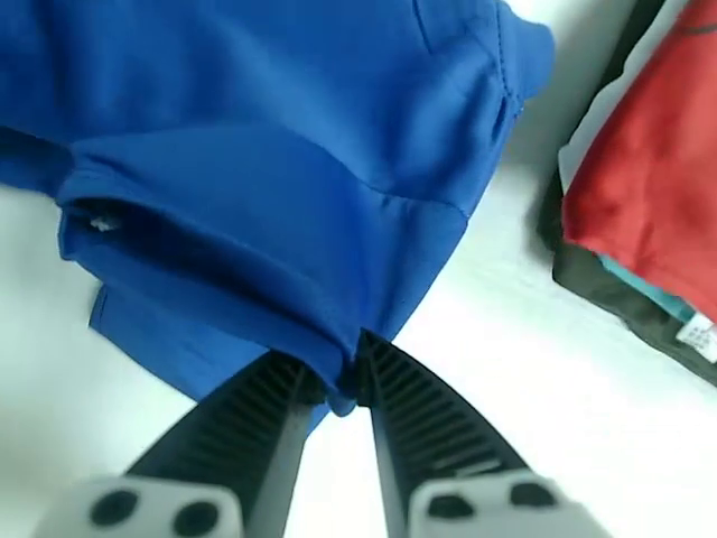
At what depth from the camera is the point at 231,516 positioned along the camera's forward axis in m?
0.070

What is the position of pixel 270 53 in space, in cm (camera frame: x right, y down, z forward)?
(-4.0, -8.7, 20.4)

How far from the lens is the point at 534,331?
24.3 centimetres

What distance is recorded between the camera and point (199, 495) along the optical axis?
73 millimetres

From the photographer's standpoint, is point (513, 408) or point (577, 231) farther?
point (513, 408)

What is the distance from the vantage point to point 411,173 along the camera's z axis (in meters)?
0.216

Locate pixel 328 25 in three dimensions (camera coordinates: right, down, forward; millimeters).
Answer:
(-17, -99, 206)

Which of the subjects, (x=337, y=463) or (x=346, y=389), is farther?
(x=337, y=463)

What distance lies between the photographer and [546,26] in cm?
22.2

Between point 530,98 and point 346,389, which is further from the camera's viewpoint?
point 530,98

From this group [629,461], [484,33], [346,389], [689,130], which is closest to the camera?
[346,389]

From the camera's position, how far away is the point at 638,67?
0.191 m

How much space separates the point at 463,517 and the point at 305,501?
7.48 inches

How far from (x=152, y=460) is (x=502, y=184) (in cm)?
19.2

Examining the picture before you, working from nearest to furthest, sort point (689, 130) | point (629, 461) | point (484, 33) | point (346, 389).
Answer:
point (346, 389) < point (689, 130) < point (484, 33) < point (629, 461)

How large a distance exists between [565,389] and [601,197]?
0.357ft

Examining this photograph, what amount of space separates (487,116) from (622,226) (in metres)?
0.071

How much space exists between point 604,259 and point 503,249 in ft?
0.145

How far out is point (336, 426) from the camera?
0.783 feet

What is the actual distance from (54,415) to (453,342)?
7.20 inches

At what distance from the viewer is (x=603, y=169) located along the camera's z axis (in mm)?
181

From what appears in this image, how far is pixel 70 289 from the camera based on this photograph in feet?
0.723

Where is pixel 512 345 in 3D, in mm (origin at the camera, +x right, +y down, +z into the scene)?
(68, 37, 243)
